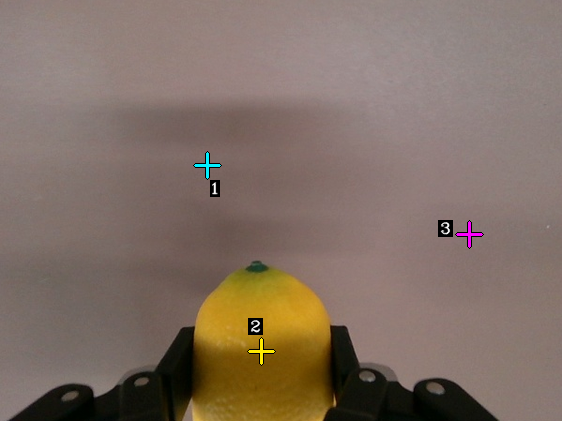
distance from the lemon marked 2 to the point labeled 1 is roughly 0.202 m
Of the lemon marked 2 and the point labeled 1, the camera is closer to the lemon marked 2.
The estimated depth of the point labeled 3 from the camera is 0.297 m.
